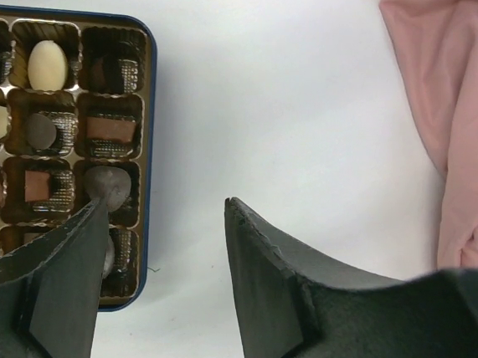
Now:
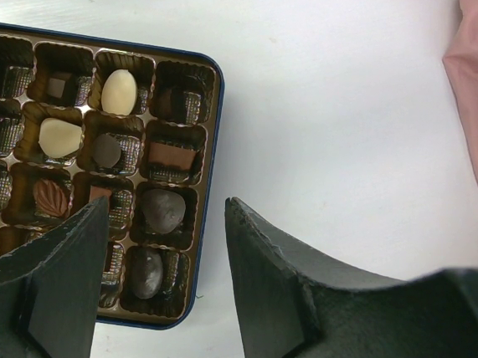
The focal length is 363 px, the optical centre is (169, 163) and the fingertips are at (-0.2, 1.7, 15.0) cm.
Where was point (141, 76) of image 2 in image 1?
[68, 46]
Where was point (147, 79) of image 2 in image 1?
[75, 48]
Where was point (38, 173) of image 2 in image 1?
out of view
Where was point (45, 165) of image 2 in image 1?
out of view
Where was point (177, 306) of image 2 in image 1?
[131, 284]
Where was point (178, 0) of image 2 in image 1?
out of view
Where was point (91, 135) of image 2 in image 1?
[20, 115]
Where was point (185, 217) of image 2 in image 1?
[132, 192]
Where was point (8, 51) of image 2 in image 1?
out of view
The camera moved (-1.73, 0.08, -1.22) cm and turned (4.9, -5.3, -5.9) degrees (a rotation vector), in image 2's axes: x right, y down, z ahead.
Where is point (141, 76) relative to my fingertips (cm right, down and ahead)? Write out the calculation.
Same point in image 1: (68, 46)
Lens distortion: small
With the camera's turn undone = (68, 46) rotated by (-4.9, 5.3, 5.9) degrees = (116, 74)
Parallax in x = 116 - 141 = -25 px
Pixels from centre = 116 - 169 = -53 px
Depth = (focal length · move right - pixels from centre · move ahead) / parallax = (363 · (-1.73) - (-53) · (-1.22)) / (-25) = (-627.99 - 64.66) / (-25) = -692.65 / (-25) = 27.7 cm
Right of the camera = (x - centre x) · depth / focal length = (141 - 169) · 27.7 / 363 = -2.1 cm
Down from the camera = (y - centre y) · depth / focal length = (76 - 163) · 27.7 / 363 = -6.6 cm
From the fingertips = (right, down, depth) - fingertips = (-2.1, -6.6, 27.7) - (-0.2, 1.7, 15.0) = (-1.9, -8.3, 12.7) cm
Between the fingers? no
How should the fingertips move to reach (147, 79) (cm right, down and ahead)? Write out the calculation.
Same point in image 1: (75, 48)
Lens distortion: small
With the camera's turn undone = (75, 48) rotated by (-4.9, 5.3, 5.9) degrees = (122, 76)
Parallax in x = 122 - 147 = -25 px
Pixels from centre = 122 - 169 = -47 px
Depth = (focal length · move right - pixels from centre · move ahead) / parallax = (363 · (-1.73) - (-47) · (-1.22)) / (-25) = (-627.99 - 57.34) / (-25) = -685.33 / (-25) = 27.4 cm
Right of the camera = (x - centre x) · depth / focal length = (147 - 169) · 27.4 / 363 = -1.7 cm
Down from the camera = (y - centre y) · depth / focal length = (79 - 163) · 27.4 / 363 = -6.3 cm
From the fingertips = (right, down, depth) - fingertips = (-1.7, -6.3, 27.4) - (-0.2, 1.7, 15.0) = (-1.5, -8.0, 12.4) cm
Between the fingers? no
